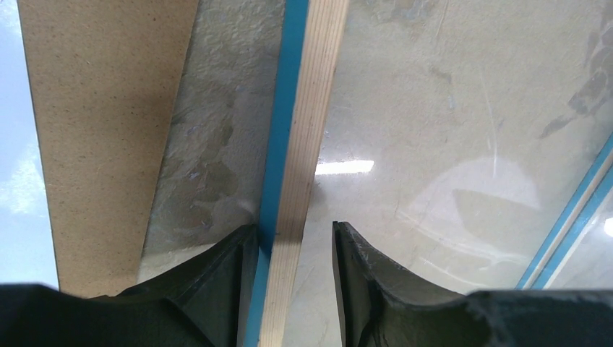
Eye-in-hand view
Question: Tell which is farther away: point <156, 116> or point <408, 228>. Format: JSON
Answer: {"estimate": "point <408, 228>"}

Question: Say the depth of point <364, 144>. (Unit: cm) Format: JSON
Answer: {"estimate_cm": 15.6}

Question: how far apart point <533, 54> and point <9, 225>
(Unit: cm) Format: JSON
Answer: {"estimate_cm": 25.7}

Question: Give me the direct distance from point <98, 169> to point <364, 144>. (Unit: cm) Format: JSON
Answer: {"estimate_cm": 11.3}

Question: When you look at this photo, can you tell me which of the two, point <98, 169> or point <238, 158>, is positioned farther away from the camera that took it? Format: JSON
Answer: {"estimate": "point <238, 158>"}

